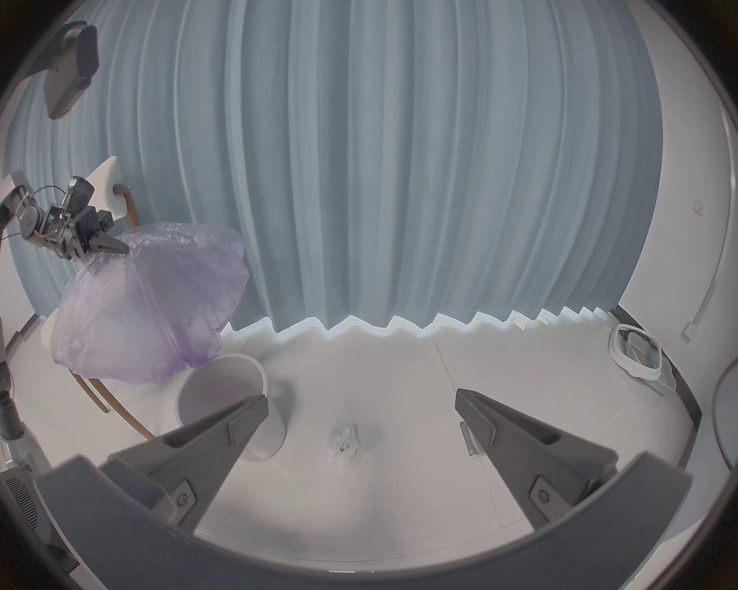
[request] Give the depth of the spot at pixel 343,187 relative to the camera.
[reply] 56.0 centimeters
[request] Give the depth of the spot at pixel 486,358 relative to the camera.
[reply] 64.4 centimeters
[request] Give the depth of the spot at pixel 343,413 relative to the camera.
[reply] 52.0 centimeters
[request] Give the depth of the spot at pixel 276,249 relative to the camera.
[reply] 63.3 centimeters
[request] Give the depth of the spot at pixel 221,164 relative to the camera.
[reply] 47.2 centimeters
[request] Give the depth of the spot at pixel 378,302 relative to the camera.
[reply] 75.2 centimeters
